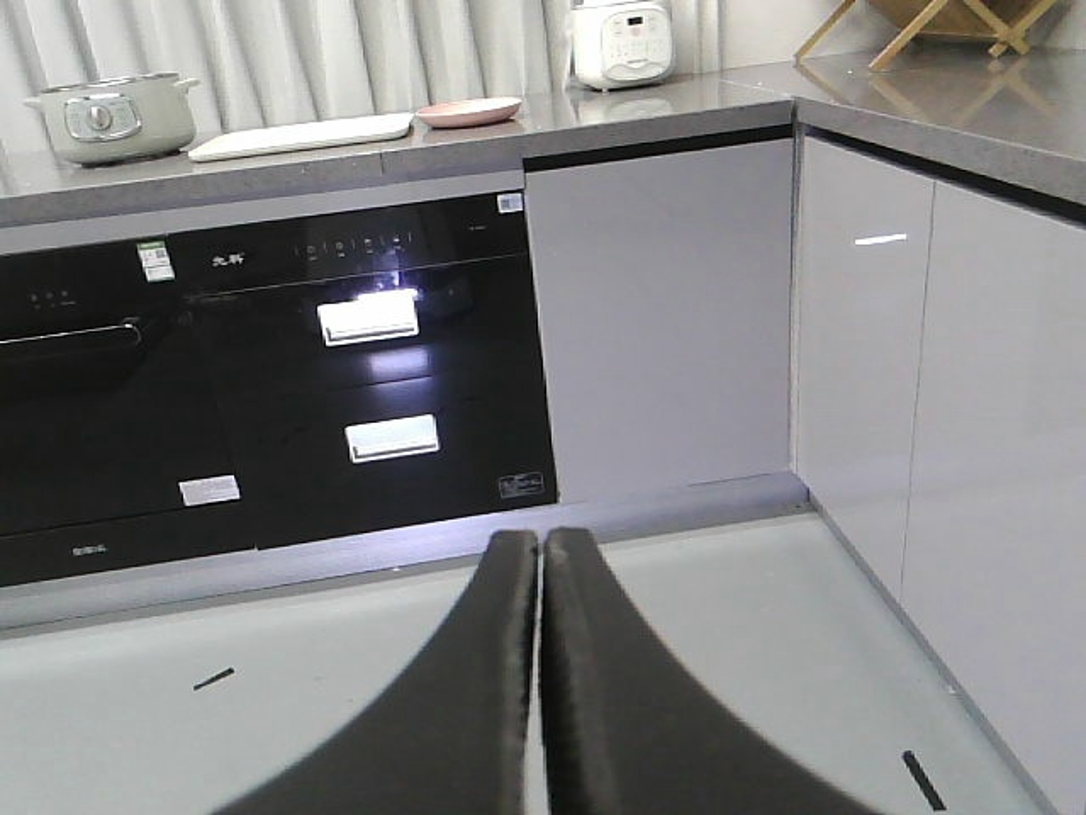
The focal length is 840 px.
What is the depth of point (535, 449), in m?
1.622
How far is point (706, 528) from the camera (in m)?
1.713
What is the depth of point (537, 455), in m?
1.628
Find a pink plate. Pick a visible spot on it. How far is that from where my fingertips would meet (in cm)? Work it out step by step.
Where the fingertips would meet: at (543, 593), depth ~ 12.0 cm
Pink plate: at (472, 118), depth ~ 147.4 cm
Forward = object depth - fingertip depth = 147.4 - 12.0 = 135.4 cm
Right of the fingertips ~ -12.3 cm
Down from the fingertips ~ -49.6 cm
Straight-line distance = sqrt(forward**2 + right**2 + down**2) = sqrt(135.4**2 + (-12.3)**2 + (-49.6)**2) = 144.7 cm
